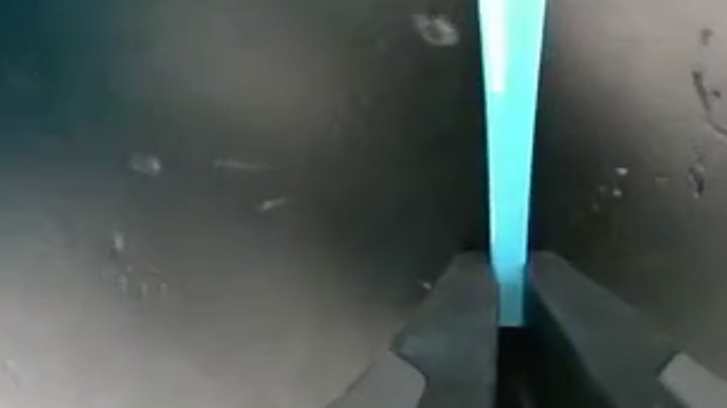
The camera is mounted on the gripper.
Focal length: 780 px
The camera is separated from the spot at (377, 397) by 0.066 m.
The image puts the spot at (106, 116) at a depth of 0.115 m.
The spot at (68, 234) has a depth from the camera of 0.120 m.
From where the picture was taken, the spot at (680, 94) is about 0.106 m away.
The image puts the spot at (277, 222) at a depth of 0.116 m.
Seen from the camera, the spot at (97, 310) lies at a depth of 0.123 m.
From the spot at (97, 310) to the spot at (212, 366) it is 0.019 m.
distance from the spot at (377, 397) to the spot at (277, 222) is roughly 0.054 m
